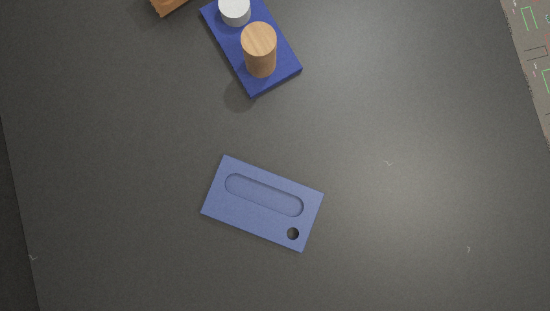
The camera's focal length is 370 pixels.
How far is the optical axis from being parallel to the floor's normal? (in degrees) approx. 5 deg
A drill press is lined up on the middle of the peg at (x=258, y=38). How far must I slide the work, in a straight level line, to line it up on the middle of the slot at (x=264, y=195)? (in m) approx. 0.125 metres
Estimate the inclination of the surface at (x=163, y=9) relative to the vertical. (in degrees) approx. 0 deg
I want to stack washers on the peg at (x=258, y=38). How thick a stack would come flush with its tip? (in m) approx. 0.058 metres
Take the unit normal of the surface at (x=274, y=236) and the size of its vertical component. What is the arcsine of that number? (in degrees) approx. 90 deg
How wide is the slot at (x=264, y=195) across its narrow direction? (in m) approx. 0.020 metres
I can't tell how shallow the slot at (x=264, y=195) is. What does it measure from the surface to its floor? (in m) approx. 0.005 metres
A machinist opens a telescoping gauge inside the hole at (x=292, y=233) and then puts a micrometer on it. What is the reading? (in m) approx. 0.011 metres
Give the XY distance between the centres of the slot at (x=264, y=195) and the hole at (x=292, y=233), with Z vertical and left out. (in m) approx. 0.044 metres
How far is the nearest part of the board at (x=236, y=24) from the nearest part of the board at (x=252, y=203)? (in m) approx. 0.059 metres
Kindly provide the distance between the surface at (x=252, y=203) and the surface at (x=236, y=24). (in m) approx. 0.169 metres
